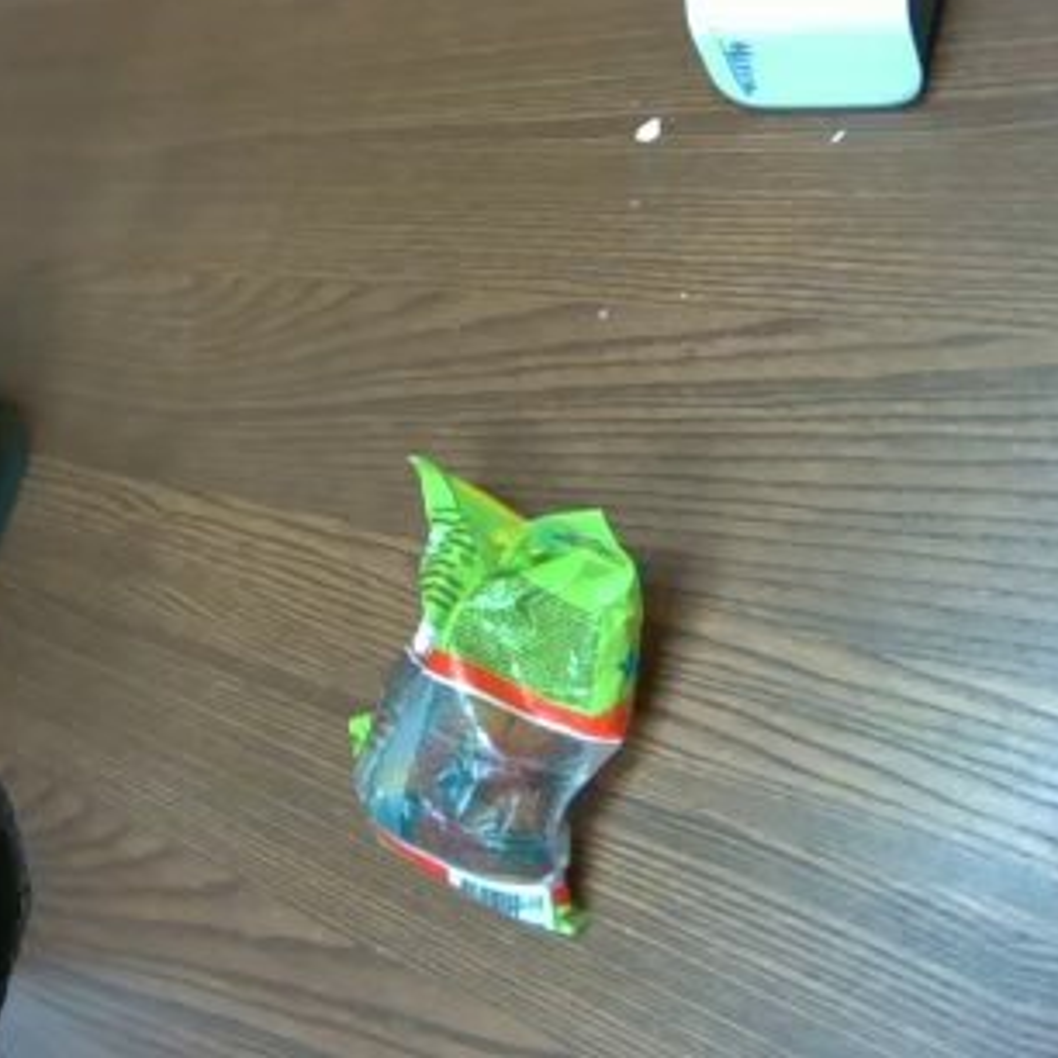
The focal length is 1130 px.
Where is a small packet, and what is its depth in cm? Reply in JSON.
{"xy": [489, 734], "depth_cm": 40.4}
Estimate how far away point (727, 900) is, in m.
0.39
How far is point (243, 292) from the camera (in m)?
0.62
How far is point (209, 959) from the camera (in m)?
0.49
